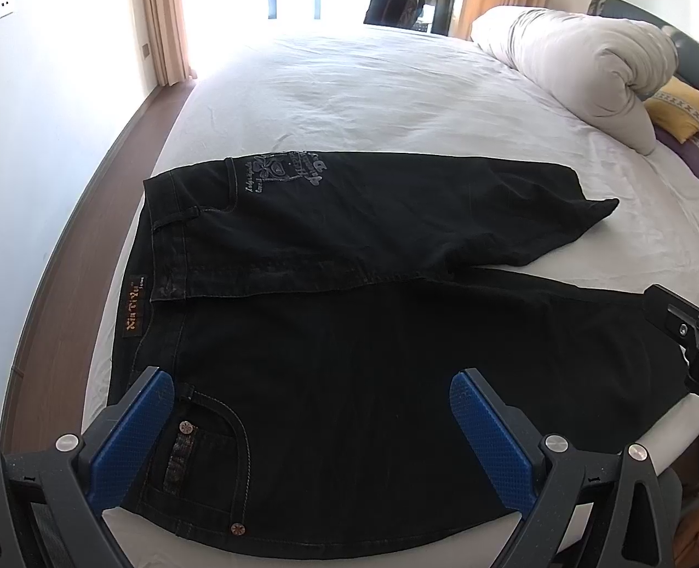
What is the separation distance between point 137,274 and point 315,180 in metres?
0.247

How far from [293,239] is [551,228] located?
1.258 feet

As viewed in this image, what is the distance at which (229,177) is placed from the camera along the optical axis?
1.307 ft

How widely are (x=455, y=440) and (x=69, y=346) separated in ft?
4.089

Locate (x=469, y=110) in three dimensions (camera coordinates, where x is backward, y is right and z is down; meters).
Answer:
(-0.685, 0.291, -0.399)

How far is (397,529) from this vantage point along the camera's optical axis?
0.211 m

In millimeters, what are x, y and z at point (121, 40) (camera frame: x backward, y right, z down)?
(-1085, -1115, -1249)

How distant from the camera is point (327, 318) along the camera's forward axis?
1.009ft

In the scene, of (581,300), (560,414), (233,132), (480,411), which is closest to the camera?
(480,411)

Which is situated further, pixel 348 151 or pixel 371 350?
pixel 348 151

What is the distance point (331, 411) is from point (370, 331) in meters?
0.081

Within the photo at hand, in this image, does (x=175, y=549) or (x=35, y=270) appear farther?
(x=35, y=270)

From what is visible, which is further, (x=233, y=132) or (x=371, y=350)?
(x=233, y=132)

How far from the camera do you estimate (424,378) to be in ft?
0.948

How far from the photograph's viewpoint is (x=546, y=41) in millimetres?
897

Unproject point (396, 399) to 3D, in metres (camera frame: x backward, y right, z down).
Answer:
(-0.276, 0.042, 0.098)

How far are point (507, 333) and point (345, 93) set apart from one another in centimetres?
57.6

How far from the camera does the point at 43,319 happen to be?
90.5 centimetres

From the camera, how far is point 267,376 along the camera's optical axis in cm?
26.9

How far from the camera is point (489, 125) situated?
0.652 meters

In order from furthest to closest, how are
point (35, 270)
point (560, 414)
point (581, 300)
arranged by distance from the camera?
point (35, 270) → point (581, 300) → point (560, 414)

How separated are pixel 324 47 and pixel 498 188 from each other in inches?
30.20

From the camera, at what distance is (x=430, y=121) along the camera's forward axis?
23.83 inches
